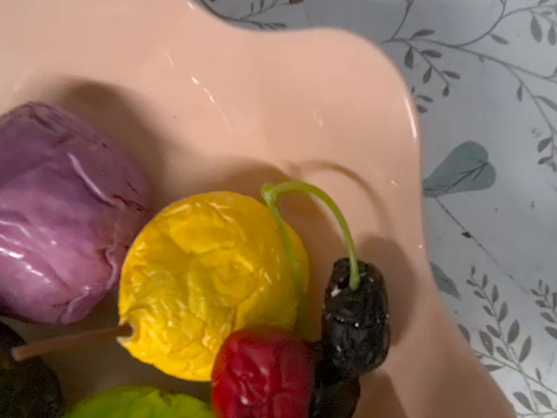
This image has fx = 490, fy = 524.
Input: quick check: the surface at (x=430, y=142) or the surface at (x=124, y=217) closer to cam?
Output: surface at (x=124, y=217)
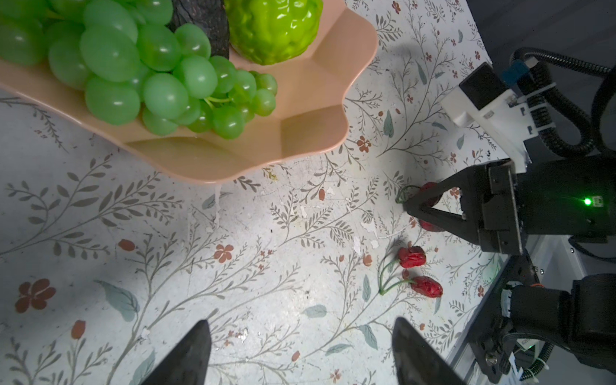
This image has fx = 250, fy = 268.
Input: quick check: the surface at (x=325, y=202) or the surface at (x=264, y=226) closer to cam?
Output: surface at (x=264, y=226)
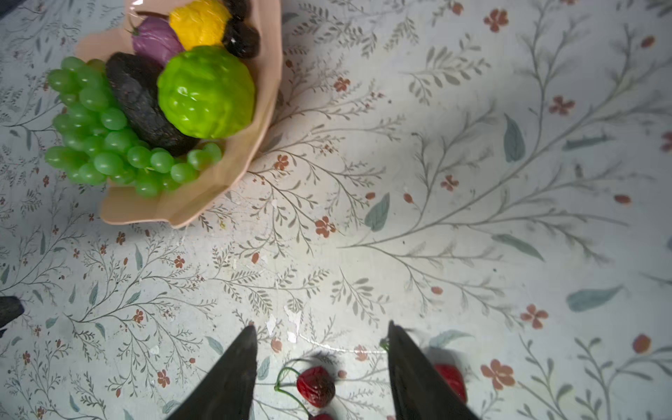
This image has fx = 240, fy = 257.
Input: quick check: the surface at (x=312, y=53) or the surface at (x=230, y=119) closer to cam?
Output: surface at (x=230, y=119)
